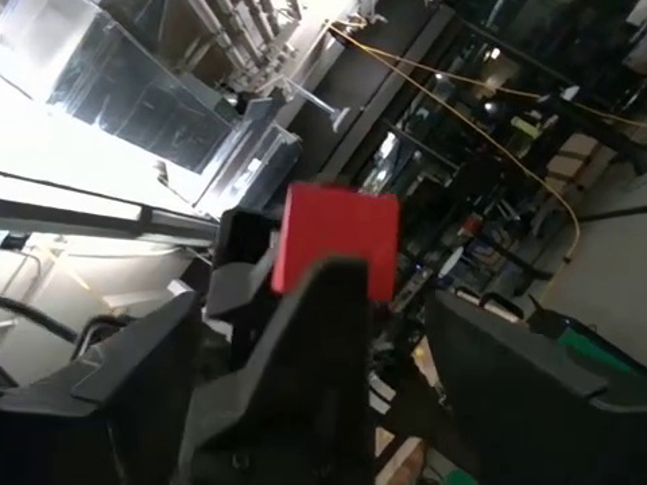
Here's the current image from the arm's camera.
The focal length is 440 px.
[INFO] the red block separation from fingertips: 2 cm
